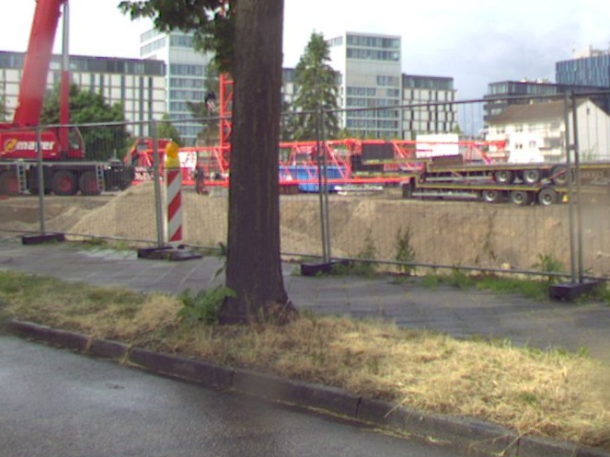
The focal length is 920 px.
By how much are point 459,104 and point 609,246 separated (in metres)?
25.4

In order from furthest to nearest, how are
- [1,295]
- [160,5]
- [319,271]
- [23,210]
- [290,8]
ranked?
[23,210], [319,271], [1,295], [160,5], [290,8]

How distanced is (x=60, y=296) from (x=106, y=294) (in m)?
0.49

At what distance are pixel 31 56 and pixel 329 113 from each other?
44.0 m

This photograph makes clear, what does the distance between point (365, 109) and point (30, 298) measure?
13.7 feet

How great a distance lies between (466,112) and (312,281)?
2.69m

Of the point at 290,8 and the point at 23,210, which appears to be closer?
the point at 290,8

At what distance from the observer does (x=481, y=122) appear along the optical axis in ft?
30.9

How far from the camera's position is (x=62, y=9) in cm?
5216

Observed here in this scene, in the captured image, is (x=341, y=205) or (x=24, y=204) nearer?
(x=341, y=205)

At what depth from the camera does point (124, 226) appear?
3511 centimetres

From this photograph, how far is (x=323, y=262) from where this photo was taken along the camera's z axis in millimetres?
11952

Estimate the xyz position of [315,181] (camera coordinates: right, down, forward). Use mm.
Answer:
(141, -584, 11523)

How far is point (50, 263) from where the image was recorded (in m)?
13.4

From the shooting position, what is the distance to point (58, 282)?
10.9m

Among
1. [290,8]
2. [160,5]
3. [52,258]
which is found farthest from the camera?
[52,258]

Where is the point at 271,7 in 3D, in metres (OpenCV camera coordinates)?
(-0.26, -1.70, 7.18)

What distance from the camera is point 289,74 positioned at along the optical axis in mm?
7333

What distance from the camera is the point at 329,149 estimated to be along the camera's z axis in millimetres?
11070

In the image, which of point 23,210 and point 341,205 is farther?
point 23,210

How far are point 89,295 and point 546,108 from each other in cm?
509

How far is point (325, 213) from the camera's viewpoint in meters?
11.3

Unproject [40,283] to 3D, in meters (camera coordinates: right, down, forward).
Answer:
(-3.01, 0.60, 10.87)
